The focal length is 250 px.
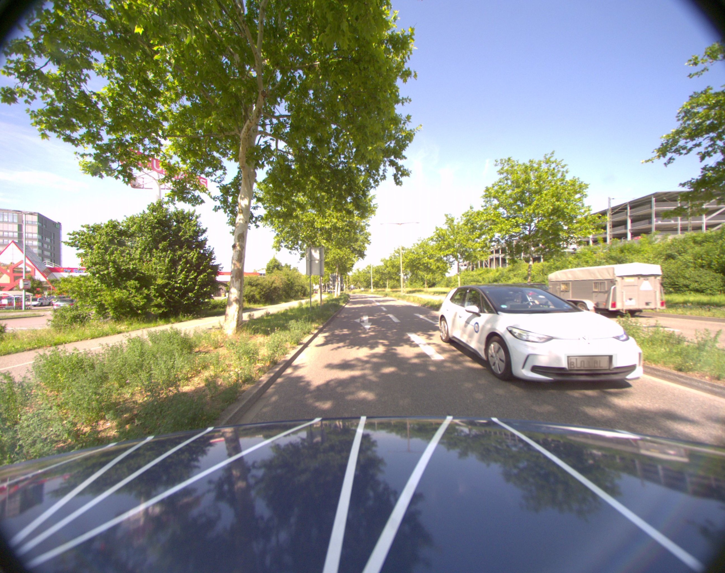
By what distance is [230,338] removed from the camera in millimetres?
6994

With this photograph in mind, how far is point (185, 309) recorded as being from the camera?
48.0 feet

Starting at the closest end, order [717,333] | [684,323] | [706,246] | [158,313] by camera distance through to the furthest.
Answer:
[717,333] → [684,323] → [158,313] → [706,246]

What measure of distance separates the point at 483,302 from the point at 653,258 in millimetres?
29989

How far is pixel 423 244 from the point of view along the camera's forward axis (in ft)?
162

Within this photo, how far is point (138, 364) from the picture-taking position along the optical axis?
435 centimetres

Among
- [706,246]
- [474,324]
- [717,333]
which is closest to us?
[474,324]

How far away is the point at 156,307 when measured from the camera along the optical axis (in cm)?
1286

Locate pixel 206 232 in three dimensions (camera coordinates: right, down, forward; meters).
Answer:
(-9.82, -3.54, 15.91)

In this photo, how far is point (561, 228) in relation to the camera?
20198mm

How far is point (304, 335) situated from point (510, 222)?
68.9 feet

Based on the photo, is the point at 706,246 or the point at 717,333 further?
the point at 706,246

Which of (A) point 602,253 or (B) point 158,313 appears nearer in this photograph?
(B) point 158,313

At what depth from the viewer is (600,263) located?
29653 millimetres

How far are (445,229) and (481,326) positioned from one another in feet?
118

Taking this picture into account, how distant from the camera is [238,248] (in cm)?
726

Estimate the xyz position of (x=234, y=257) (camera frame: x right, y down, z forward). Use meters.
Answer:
(-3.61, -0.88, 7.13)

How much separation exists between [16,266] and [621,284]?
348 ft

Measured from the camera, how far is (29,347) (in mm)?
7614

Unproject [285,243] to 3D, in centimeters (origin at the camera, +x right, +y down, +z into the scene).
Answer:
(-635, -367, 2055)

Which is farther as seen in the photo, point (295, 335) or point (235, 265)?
point (295, 335)

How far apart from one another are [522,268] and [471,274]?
20.0 m

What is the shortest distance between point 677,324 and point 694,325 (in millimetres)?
386
